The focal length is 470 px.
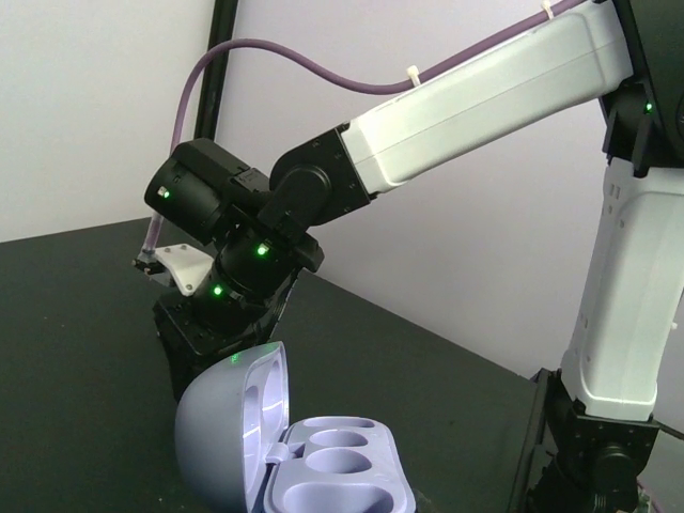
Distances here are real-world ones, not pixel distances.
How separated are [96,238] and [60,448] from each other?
16.54 inches

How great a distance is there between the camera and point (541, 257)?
67.3 cm

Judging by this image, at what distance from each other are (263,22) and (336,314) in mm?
516

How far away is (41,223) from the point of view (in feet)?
2.275

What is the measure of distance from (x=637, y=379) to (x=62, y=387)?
48.7 centimetres

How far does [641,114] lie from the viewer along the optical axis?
0.285 m

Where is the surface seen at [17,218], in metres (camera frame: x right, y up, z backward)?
(-0.469, 0.055, -0.661)

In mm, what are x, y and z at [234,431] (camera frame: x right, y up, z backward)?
(-17, -27, -72)

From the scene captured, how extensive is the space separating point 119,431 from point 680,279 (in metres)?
0.452

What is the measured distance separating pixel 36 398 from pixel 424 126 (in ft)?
1.325

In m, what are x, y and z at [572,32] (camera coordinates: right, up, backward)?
(0.136, 0.132, -0.274)

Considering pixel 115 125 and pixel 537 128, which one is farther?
pixel 115 125

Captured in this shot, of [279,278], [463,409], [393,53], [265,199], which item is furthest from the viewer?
[393,53]

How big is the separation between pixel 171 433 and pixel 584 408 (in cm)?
34.7

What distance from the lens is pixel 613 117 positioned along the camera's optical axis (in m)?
0.319

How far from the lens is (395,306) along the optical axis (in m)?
0.792

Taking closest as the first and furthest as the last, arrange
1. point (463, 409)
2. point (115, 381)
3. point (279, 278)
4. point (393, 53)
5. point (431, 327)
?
point (279, 278) → point (115, 381) → point (463, 409) → point (393, 53) → point (431, 327)

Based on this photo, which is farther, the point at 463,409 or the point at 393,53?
the point at 393,53

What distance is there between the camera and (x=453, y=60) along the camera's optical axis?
0.325 meters

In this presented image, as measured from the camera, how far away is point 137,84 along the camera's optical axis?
74.6 centimetres

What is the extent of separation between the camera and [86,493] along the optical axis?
0.343 metres

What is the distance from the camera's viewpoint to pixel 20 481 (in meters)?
0.337

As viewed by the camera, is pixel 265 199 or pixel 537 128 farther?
pixel 537 128
